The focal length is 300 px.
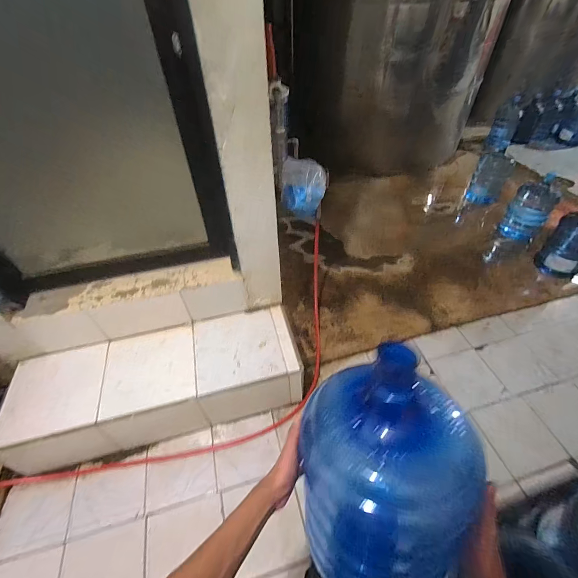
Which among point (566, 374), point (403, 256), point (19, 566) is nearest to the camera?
point (19, 566)

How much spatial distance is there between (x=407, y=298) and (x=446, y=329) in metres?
0.321

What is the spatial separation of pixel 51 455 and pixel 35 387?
0.310m

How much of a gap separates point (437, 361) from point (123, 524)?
164.5 centimetres

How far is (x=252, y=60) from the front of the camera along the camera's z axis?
854 mm

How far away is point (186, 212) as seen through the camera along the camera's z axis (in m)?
1.729

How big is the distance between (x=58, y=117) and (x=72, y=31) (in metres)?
0.327

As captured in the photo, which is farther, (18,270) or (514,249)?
(514,249)

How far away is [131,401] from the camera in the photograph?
1.269 meters

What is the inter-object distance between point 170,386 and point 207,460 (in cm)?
37.3

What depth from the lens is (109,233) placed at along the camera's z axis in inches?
62.71

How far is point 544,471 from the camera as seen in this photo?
4.393 ft

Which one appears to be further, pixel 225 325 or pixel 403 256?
pixel 403 256

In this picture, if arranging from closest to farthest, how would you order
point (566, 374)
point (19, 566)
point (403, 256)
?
point (19, 566)
point (566, 374)
point (403, 256)

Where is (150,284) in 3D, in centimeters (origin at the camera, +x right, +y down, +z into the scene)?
(-63.4, -1.9, 138.4)

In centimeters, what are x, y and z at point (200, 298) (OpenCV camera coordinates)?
(-42.8, 4.6, 146.6)

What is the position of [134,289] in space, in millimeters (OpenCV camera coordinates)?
(-697, 3, 1363)

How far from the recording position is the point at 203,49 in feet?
2.669

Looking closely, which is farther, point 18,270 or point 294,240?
point 294,240

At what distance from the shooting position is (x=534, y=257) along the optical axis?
210.4 cm

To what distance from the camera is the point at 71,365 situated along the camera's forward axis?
139.3cm

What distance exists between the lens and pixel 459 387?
1577 mm

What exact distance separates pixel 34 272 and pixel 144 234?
0.529m
